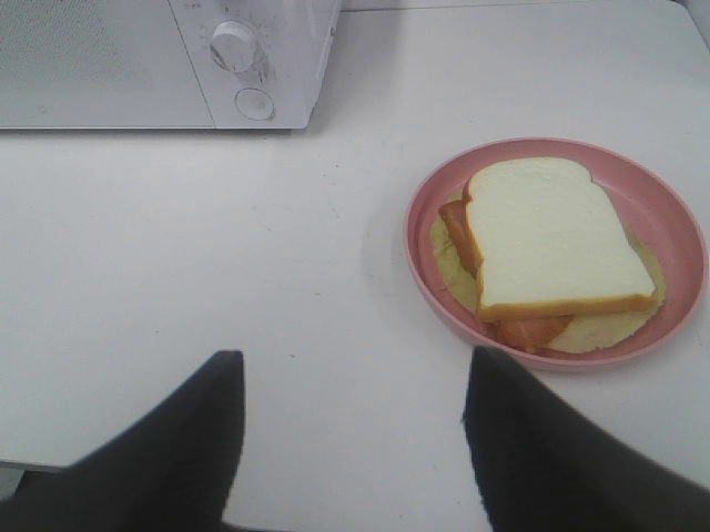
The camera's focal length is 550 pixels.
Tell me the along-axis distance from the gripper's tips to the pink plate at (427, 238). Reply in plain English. 300 millimeters from the fingertips.
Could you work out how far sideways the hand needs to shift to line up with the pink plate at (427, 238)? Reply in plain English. 62 millimeters to the right, approximately.
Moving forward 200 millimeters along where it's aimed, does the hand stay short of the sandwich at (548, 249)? Yes
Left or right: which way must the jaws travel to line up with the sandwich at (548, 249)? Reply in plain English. For the sandwich at (548, 249), it's right.
